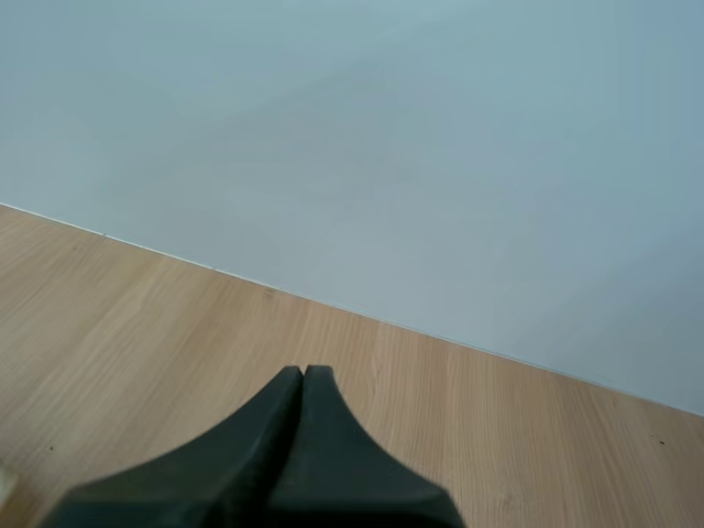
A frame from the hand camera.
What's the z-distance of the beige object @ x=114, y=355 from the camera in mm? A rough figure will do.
386
